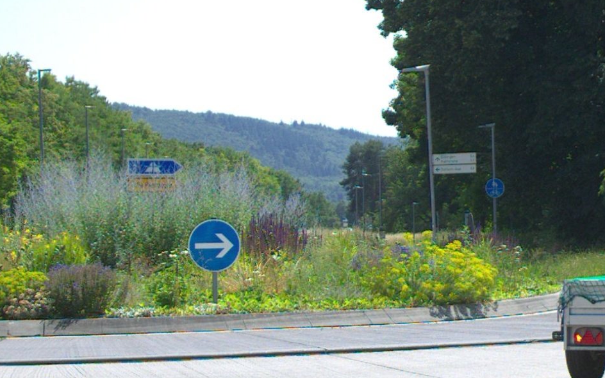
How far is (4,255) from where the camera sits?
83.0 ft

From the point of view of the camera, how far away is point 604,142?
72653 millimetres

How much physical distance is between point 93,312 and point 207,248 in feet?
6.18

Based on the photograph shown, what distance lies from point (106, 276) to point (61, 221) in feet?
20.9

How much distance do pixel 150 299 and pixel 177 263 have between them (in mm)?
3873

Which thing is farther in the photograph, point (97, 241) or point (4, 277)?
point (97, 241)

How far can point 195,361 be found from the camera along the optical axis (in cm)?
2039

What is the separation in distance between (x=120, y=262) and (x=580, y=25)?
52954 mm

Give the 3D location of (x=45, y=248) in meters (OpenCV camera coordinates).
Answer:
(-3.34, 0.78, 28.79)

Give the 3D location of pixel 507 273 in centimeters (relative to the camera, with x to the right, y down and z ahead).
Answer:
(246, 100, 2618)

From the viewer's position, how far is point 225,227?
2525 centimetres

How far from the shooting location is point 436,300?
1008 inches

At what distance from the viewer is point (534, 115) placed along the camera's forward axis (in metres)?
74.9

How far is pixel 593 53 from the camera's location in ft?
235

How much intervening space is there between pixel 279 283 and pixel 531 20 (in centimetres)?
4484

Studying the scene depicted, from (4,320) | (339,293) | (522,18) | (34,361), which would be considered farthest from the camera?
(522,18)

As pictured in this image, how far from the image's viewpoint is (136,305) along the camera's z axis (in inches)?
951

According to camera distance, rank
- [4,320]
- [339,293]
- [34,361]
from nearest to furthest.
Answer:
[34,361], [4,320], [339,293]

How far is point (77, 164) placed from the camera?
102 feet

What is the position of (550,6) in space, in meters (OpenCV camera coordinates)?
(8.81, -6.48, 77.99)

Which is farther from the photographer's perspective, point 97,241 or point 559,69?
point 559,69

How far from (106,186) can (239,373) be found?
12659 millimetres

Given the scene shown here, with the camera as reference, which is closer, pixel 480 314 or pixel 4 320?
pixel 4 320
